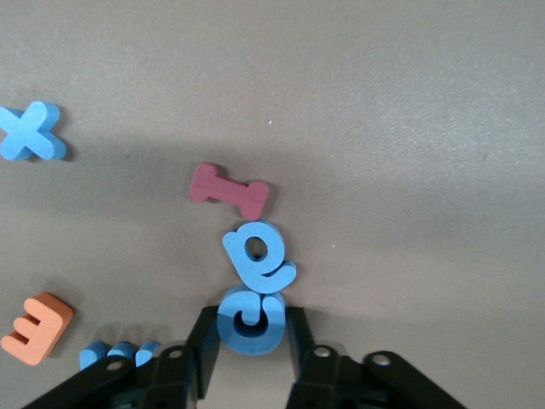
How far off is the point at 243,169 from whoever took this picture?

Looks like 0.145 meters.

I'm trying to tell which is farther from the camera, the point at 456,290 or the point at 321,349.

The point at 456,290.

What depth does the camera see the point at 263,236 at?

Estimated at 0.141 meters.

Tell me the distance from the camera to the point at 341,192.

About 0.145 meters.

